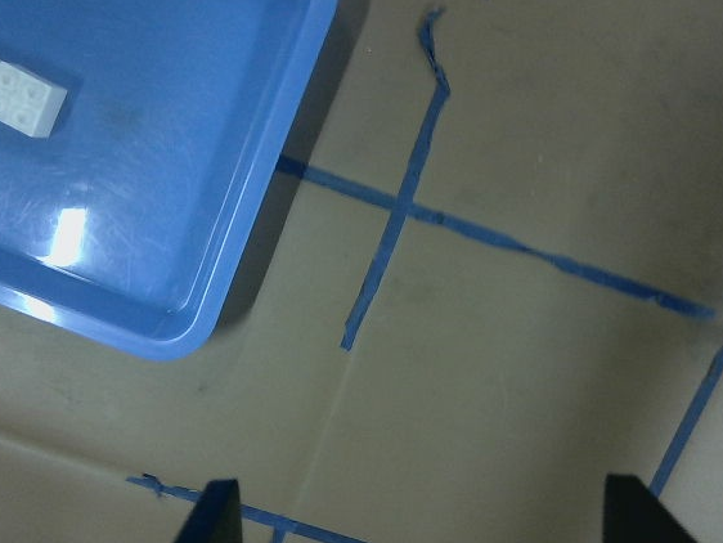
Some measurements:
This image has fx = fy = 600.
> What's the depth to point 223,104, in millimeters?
about 368 mm
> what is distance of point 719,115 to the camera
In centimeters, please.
about 36.5 cm
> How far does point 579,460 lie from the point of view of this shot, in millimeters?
about 412 mm
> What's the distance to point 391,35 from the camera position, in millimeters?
about 359 mm
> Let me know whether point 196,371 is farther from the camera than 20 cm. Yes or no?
yes
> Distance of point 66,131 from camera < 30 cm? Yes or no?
no
